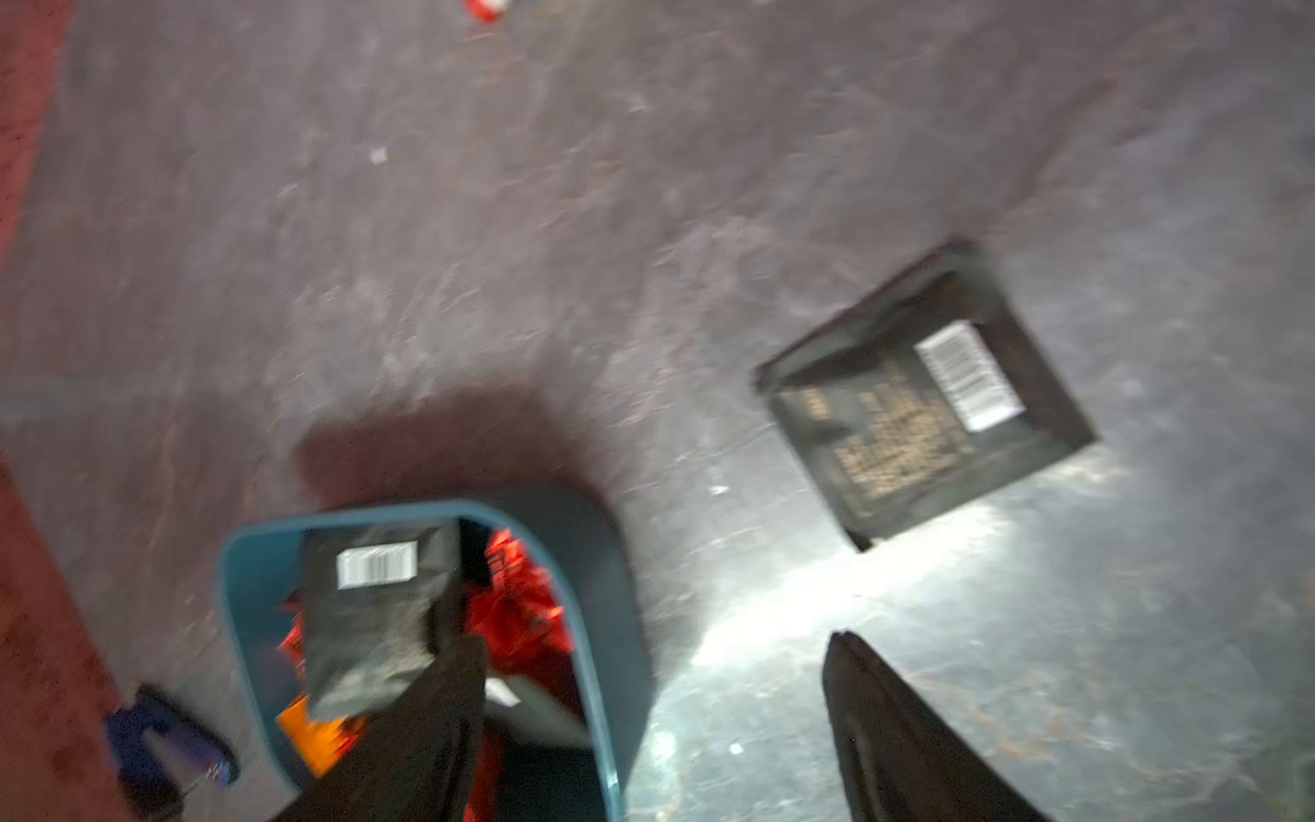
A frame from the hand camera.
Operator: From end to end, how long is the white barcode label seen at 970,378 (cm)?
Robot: close to 3.8 centimeters
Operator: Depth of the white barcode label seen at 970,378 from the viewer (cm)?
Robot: Maybe 16.8 centimeters.
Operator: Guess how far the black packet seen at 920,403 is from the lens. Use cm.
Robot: That's 17.5 centimeters.
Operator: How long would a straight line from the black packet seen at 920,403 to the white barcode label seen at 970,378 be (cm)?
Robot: Roughly 1.8 centimeters in a straight line.
